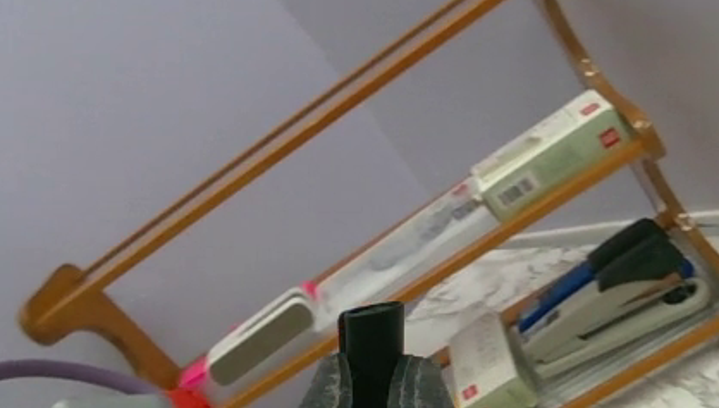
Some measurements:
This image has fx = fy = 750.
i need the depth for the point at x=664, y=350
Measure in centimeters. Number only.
52.4

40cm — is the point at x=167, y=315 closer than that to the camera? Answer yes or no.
no

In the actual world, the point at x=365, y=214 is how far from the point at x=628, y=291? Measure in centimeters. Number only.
43.0

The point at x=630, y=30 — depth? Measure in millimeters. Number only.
598

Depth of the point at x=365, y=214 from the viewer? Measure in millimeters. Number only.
937

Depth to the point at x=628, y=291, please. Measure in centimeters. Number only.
56.1

